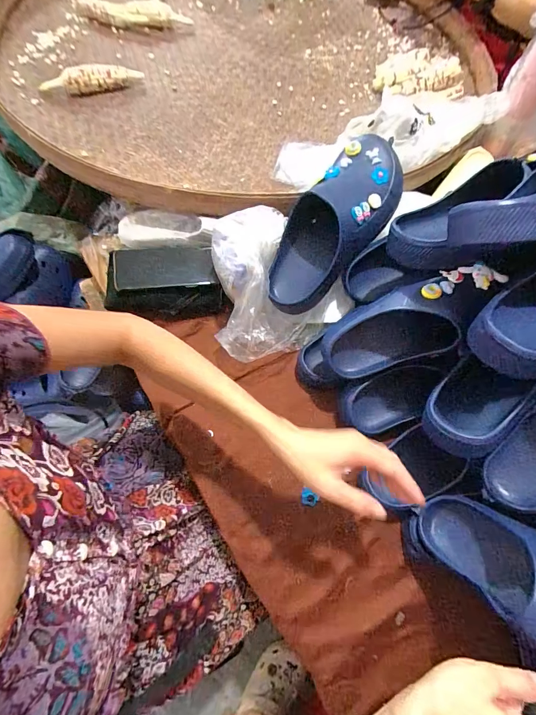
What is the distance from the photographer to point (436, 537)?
1.500ft

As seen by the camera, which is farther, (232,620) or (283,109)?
(283,109)

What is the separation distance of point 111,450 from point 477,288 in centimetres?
59.9

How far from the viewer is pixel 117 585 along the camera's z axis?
1.116ft

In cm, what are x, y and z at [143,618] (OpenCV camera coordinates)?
(-15.1, 31.8, 43.7)

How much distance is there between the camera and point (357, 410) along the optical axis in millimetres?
559

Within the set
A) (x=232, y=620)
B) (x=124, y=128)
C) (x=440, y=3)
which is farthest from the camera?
(x=440, y=3)

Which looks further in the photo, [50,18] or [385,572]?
[50,18]

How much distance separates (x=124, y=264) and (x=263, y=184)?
339mm

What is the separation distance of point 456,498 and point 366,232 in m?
0.391

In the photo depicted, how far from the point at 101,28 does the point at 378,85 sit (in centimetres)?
78.5

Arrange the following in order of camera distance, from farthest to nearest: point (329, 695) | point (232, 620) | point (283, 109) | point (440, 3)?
point (440, 3) > point (283, 109) > point (232, 620) > point (329, 695)

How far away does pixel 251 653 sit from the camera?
949 mm

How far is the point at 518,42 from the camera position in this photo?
96.6 centimetres

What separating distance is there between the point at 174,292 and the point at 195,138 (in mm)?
446

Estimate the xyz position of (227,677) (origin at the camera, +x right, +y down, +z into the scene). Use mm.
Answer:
(-106, 836, 937)

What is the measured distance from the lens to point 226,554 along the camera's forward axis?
0.574m

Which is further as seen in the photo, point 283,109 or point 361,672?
point 283,109

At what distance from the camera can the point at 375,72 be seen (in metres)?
0.950

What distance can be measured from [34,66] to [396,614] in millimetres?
1394

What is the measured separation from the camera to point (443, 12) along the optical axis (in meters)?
1.045

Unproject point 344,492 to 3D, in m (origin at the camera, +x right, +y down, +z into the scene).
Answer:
(0.075, 0.133, 0.352)

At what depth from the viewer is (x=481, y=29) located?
1.108 metres
